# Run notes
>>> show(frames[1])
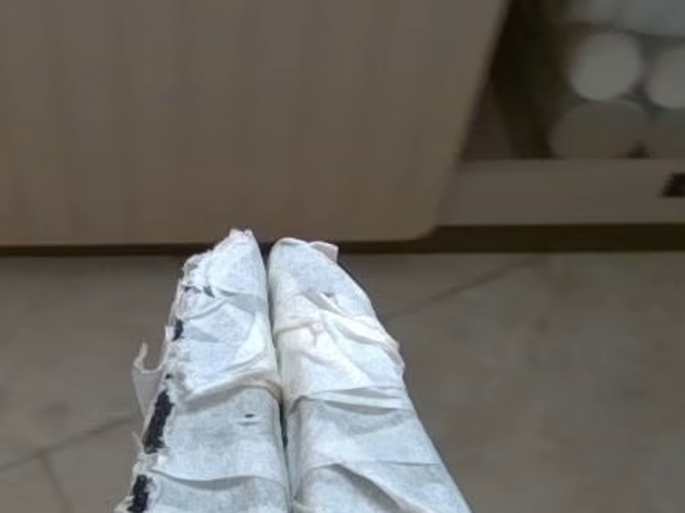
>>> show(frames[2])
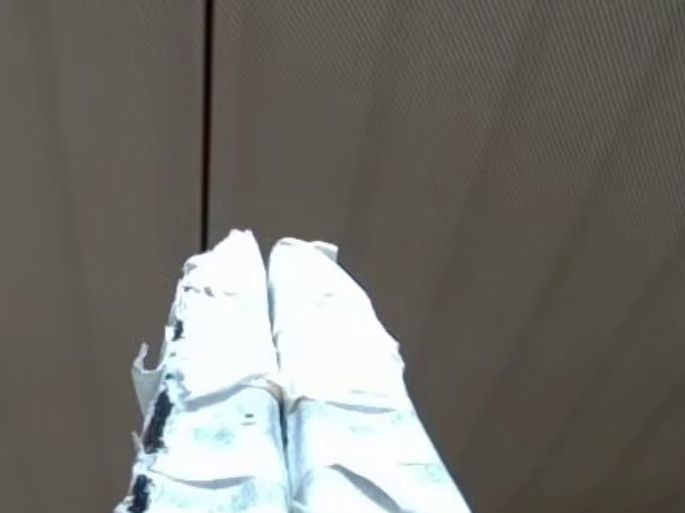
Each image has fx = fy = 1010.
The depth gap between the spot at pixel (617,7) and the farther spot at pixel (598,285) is 11.6 centimetres.
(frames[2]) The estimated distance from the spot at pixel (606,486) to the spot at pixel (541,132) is 31.6 centimetres.
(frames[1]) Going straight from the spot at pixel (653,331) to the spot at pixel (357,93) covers 36.7 centimetres.
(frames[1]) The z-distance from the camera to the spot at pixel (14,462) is 77.2 centimetres.
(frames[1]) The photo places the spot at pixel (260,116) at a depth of 77.0 centimetres.
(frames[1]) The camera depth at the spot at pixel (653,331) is 94.1 centimetres.
